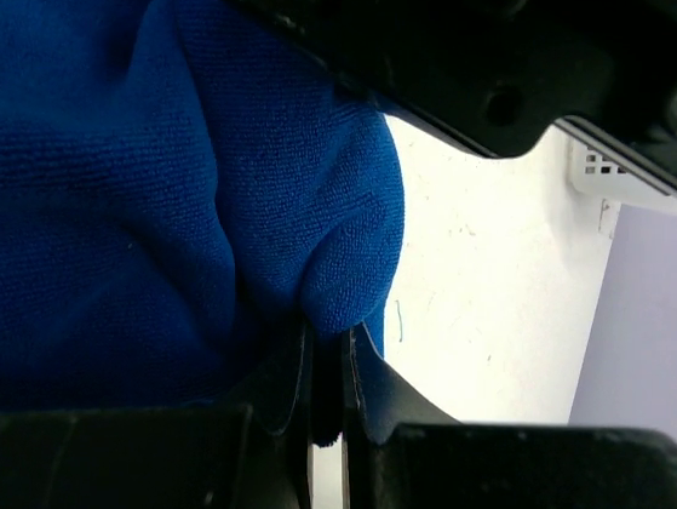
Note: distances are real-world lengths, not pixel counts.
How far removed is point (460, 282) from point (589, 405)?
0.447 meters

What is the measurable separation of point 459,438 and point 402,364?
228mm

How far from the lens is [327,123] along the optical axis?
114mm

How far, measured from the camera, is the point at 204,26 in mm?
106

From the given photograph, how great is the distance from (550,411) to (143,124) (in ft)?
1.692

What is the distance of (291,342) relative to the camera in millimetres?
117

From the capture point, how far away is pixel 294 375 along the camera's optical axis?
3.75 inches

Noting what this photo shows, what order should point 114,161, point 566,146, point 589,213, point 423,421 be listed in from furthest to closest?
point 589,213 → point 566,146 → point 114,161 → point 423,421

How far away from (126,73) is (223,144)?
3.0cm

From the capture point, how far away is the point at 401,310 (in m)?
0.247

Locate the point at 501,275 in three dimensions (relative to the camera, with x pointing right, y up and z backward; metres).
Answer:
(0.120, -0.016, -0.350)

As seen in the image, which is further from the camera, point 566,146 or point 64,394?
point 566,146

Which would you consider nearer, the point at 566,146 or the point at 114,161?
the point at 114,161

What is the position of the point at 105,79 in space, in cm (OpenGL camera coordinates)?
(-5.5, 4.1, -11.2)

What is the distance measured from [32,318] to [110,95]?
0.053 m

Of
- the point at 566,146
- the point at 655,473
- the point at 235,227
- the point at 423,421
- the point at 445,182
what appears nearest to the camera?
the point at 655,473

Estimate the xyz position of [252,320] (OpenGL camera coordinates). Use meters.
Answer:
(-0.025, -0.019, -0.137)

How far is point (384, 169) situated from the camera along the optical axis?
5.12 inches

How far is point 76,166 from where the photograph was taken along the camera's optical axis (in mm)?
95

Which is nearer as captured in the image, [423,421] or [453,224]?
[423,421]

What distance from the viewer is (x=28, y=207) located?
98 mm

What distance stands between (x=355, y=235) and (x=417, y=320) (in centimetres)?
14.4

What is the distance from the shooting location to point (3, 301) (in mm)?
99
